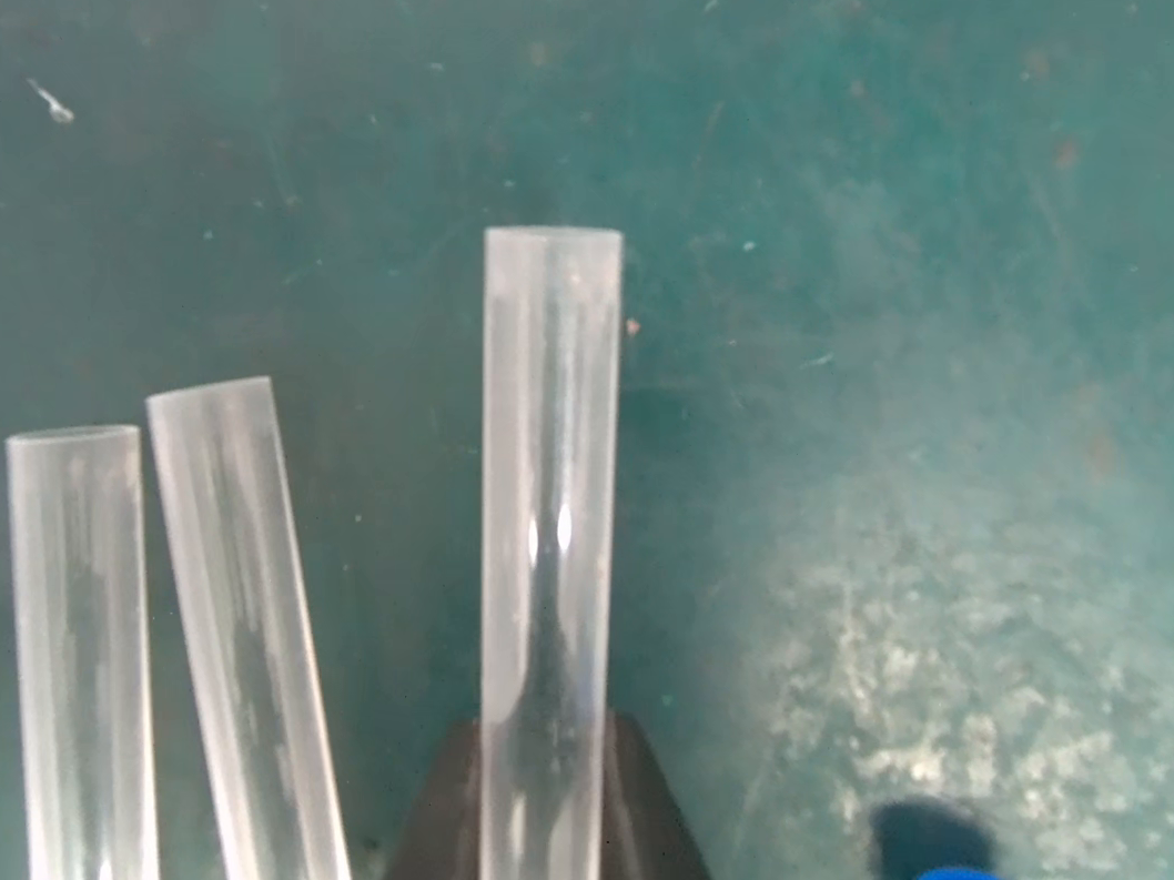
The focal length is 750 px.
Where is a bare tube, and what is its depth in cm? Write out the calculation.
Pixel: (215, 426)
Opposite edges: (201, 720), (320, 700)
Apparent size = sqrt((320 - 201)^2 + (720 - 700)^2) = 121 px
True size ≈ 1.7 cm
Depth = focal length * true size / apparent size = 750 * 1.7 / 121 = 10.5 cm
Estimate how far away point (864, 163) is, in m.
0.094
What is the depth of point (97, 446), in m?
0.103
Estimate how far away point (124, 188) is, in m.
0.103
